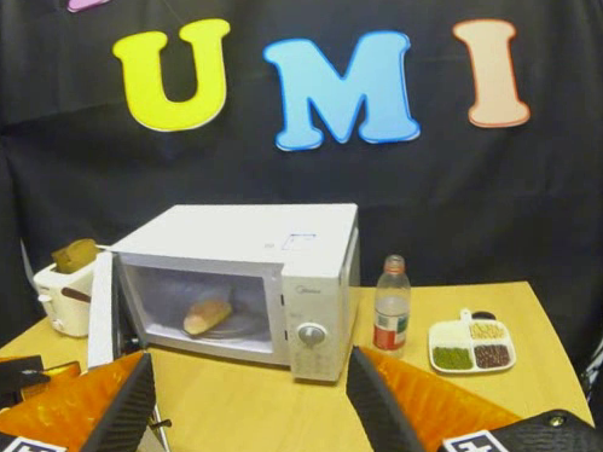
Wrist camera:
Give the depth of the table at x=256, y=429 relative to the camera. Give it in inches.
I'd say 19.7 in.

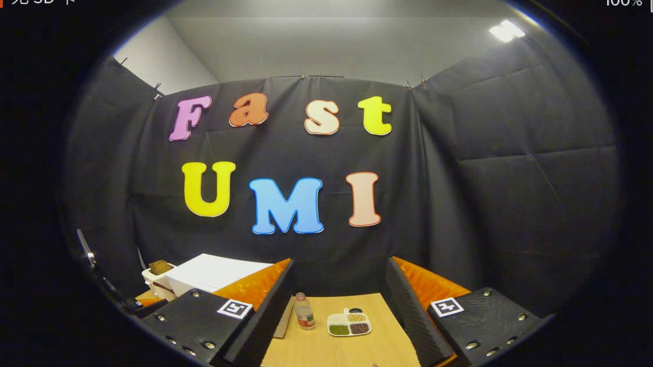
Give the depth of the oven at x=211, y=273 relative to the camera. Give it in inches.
I'd say 19.5 in.

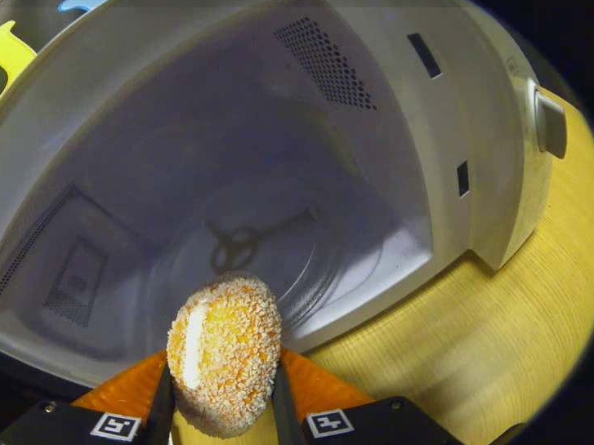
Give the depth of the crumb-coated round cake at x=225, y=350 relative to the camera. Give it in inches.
I'd say 3.9 in.

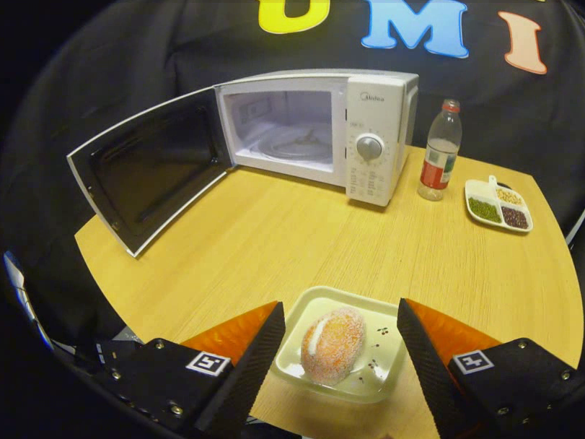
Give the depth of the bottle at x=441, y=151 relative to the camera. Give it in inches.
I'd say 12.6 in.

